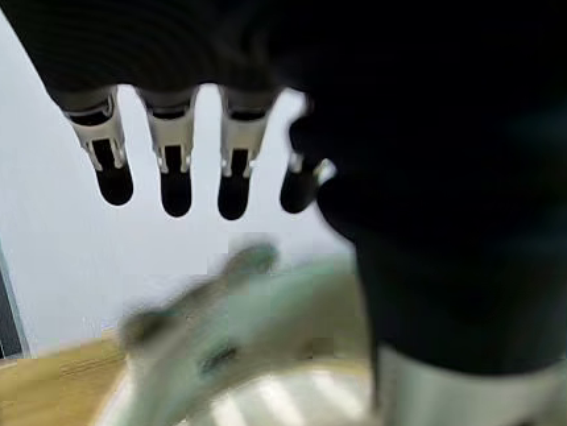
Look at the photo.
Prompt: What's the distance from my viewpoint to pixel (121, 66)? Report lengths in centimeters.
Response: 7.6 centimeters.

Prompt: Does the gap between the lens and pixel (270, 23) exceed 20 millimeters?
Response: Yes.

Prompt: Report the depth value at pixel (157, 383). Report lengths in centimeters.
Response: 11.2 centimeters.

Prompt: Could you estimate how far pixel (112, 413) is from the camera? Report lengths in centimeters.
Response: 10.3 centimeters.

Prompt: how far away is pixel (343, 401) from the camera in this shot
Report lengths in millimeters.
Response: 140 millimeters.

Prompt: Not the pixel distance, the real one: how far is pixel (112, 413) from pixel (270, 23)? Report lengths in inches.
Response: 4.0 inches.

